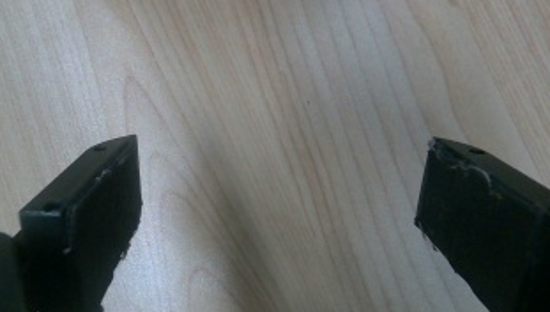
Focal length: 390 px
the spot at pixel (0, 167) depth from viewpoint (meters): 0.136
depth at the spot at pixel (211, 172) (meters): 0.142
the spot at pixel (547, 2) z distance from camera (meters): 0.157
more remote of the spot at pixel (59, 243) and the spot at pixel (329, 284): spot at pixel (329, 284)
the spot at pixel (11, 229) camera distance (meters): 0.134
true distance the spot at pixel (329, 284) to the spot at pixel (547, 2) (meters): 0.138
